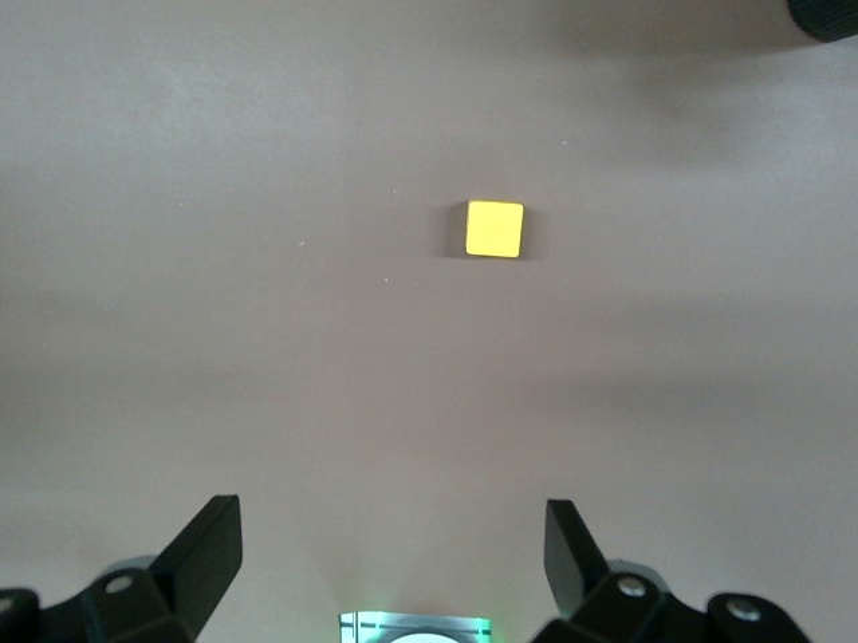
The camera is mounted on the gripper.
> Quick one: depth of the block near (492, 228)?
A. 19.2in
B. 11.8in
A
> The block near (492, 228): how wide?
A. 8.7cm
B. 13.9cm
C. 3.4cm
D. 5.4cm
D
